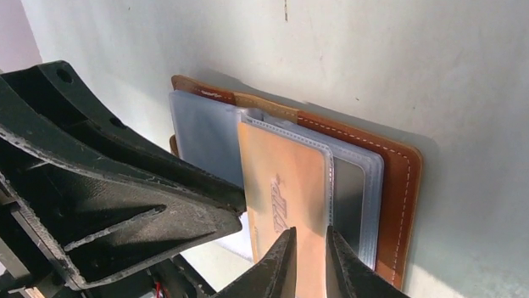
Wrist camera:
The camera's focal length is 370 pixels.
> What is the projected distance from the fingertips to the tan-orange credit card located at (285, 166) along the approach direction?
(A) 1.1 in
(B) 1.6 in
A
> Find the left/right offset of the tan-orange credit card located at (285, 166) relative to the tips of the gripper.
0.4 in left
